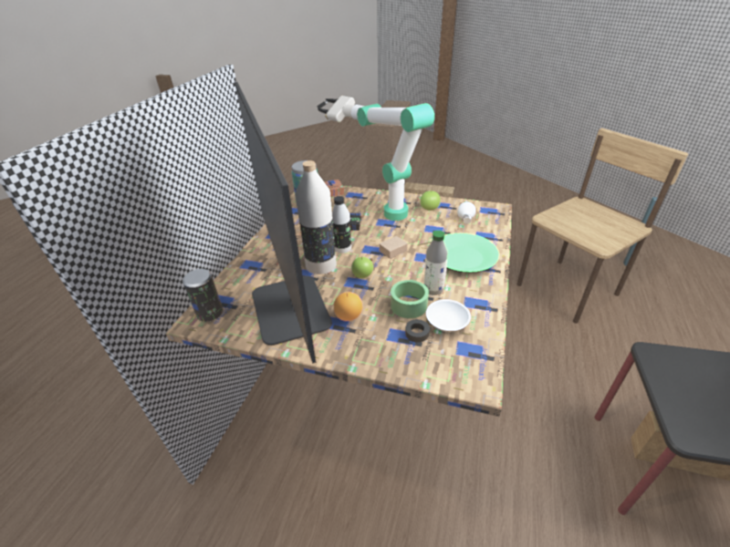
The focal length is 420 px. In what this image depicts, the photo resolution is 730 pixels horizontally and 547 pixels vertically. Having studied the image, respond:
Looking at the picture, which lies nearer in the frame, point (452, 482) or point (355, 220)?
point (355, 220)

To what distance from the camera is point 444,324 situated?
3.275 feet

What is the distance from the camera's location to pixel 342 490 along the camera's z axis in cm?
158.1

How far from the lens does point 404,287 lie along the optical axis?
1068 mm

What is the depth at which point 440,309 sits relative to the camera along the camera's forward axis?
1.029 meters

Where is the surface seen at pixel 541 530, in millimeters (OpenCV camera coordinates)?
(619, 900, 1456)

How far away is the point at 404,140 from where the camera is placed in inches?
46.49

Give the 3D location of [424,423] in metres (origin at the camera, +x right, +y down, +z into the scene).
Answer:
(0.258, 0.648, 1.792)

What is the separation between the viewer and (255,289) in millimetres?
1112

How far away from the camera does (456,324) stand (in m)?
0.997

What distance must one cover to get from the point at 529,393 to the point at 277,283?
135.4cm

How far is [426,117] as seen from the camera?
1.112 meters

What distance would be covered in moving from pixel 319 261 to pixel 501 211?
2.203ft

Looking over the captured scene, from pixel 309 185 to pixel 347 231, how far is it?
0.743 feet

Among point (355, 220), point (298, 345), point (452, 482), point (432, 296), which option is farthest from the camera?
point (452, 482)

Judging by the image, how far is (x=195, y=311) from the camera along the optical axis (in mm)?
1014

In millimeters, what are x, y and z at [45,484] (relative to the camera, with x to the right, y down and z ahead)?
(-1259, 831, 1634)

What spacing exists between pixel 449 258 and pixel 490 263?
11.7 centimetres

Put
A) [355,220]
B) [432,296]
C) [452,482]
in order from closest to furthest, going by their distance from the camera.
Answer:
1. [432,296]
2. [355,220]
3. [452,482]

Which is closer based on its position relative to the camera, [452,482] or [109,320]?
[109,320]

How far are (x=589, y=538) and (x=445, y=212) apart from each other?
1227mm

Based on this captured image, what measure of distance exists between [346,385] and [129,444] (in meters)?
0.952

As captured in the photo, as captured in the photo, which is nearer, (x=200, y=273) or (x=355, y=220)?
(x=200, y=273)
